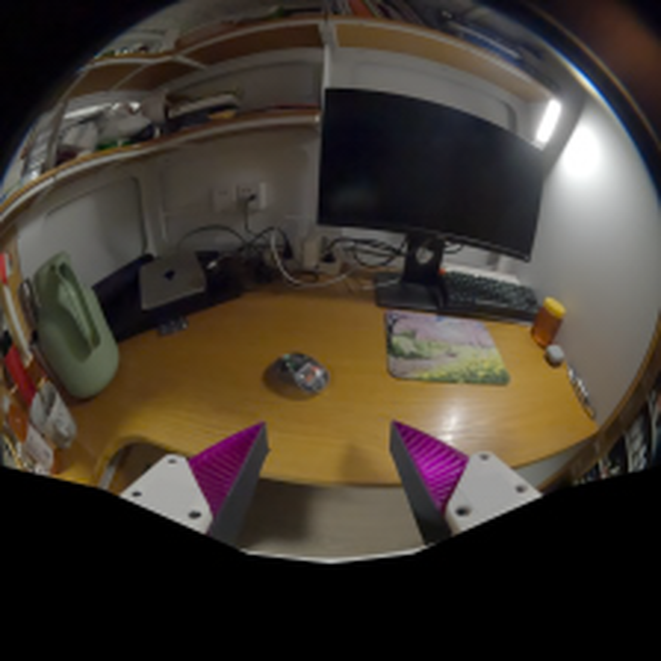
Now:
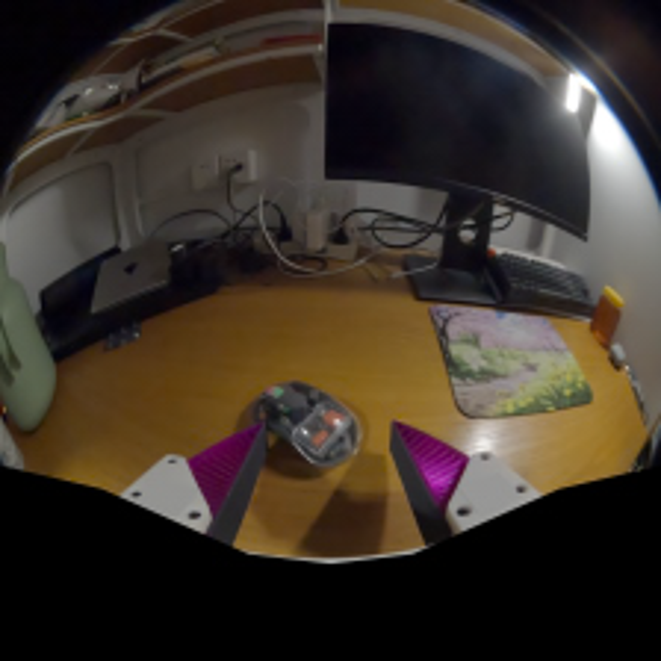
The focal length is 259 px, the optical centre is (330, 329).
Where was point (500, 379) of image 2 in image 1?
[423, 359]
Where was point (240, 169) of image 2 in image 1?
[254, 199]
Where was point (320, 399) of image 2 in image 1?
[308, 361]
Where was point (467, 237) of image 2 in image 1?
[424, 259]
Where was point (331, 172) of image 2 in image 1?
[323, 216]
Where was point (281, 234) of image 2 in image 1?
[285, 253]
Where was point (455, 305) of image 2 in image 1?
[405, 310]
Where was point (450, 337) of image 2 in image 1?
[393, 332]
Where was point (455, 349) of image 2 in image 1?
[396, 339]
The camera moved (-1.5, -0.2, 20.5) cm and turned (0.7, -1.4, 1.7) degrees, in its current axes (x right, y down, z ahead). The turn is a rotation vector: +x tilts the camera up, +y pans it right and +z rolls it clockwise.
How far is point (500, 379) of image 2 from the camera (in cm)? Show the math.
Same point in image 1: (423, 359)
Lens distortion: too large to triangulate
Depth ≈ 25.8 cm
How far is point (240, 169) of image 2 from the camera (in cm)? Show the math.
Same point in image 1: (254, 199)
Lens distortion: too large to triangulate
Depth ≈ 49.9 cm
